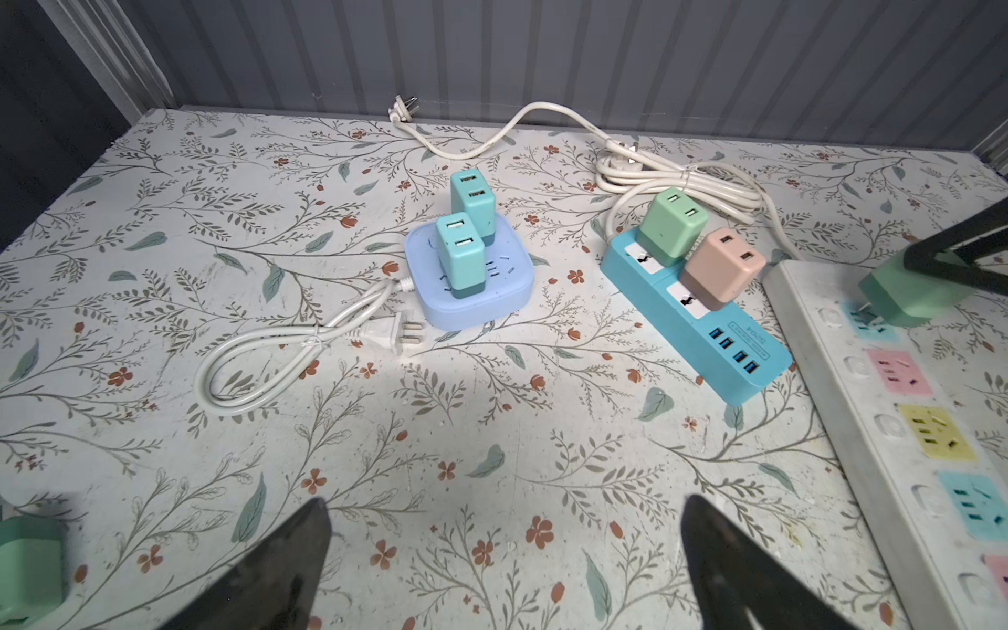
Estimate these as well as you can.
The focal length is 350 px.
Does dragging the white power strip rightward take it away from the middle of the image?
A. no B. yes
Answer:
B.
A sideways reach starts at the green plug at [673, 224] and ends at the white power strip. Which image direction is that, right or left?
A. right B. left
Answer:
A.
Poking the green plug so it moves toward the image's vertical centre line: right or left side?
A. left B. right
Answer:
B.
